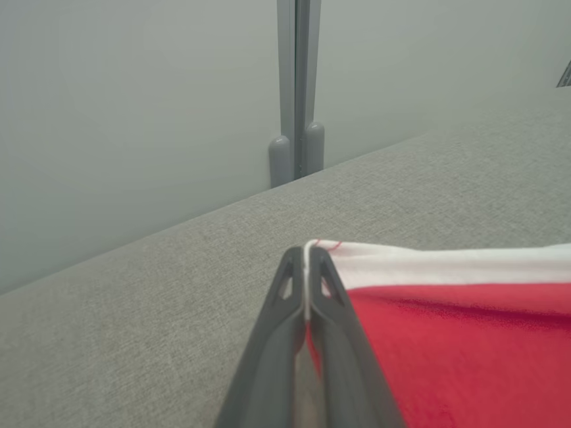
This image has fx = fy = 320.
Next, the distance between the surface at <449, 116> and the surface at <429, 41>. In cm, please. 23.9
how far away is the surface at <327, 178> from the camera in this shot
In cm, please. 25.9
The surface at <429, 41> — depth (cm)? 58.9
